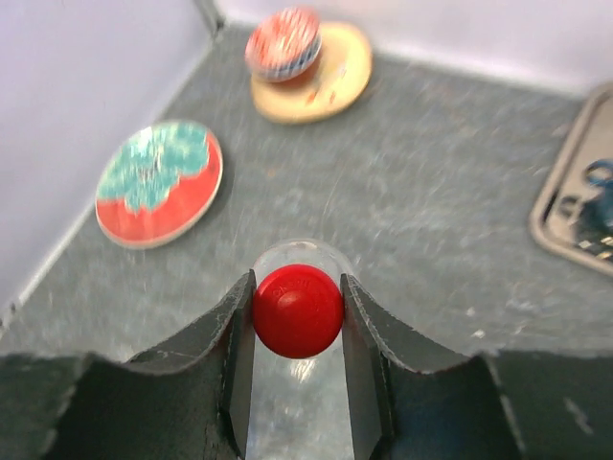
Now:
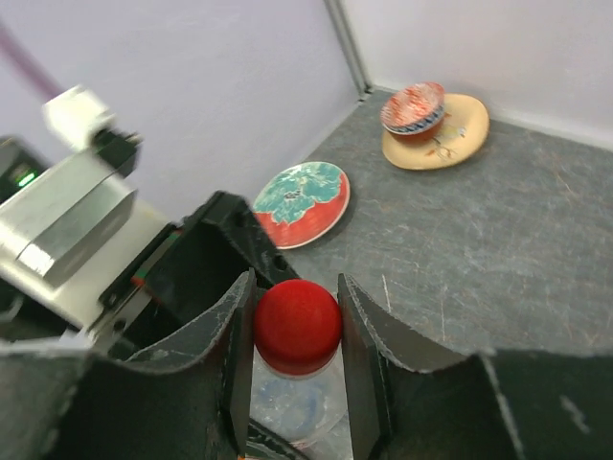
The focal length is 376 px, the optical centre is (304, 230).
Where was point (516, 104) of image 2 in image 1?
[396, 33]
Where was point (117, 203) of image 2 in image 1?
out of view
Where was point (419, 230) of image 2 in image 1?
[314, 194]
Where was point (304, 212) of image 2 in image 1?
[167, 191]
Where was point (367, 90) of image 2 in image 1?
[221, 24]
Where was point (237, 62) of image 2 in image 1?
out of view
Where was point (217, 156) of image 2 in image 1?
[24, 130]
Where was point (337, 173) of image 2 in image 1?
[202, 136]
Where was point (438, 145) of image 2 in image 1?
[318, 87]
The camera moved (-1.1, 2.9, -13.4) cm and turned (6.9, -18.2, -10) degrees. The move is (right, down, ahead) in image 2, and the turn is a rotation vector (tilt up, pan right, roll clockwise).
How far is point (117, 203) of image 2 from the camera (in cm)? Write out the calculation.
Same point in image 1: out of view, so can't triangulate
Depth ≈ 12.9 cm
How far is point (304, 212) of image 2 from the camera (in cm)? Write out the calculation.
Same point in image 1: (167, 191)
Lens distortion: small
With the camera's turn undone = (167, 191) rotated by (-6.9, 18.2, 10) degrees = (296, 226)
Shift in y = 226 − 212 = 14 px
Pixels from centre = 226 − 230 = -4 px
Depth = (focal length × move down − pixels from centre × move ahead) / shift = (376 × 2.9 − (-4) × (-13.4)) / 14 = (1090.4 − 53.6) / 14 = 1036.8 / 14 = 74.1 cm
